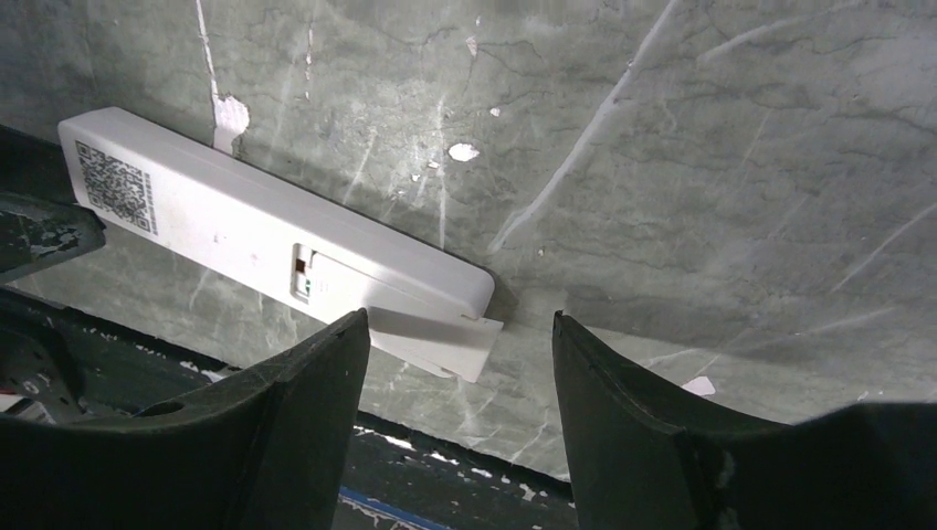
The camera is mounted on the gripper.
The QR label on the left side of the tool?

Yes

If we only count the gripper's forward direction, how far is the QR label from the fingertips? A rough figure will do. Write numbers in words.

Four centimetres

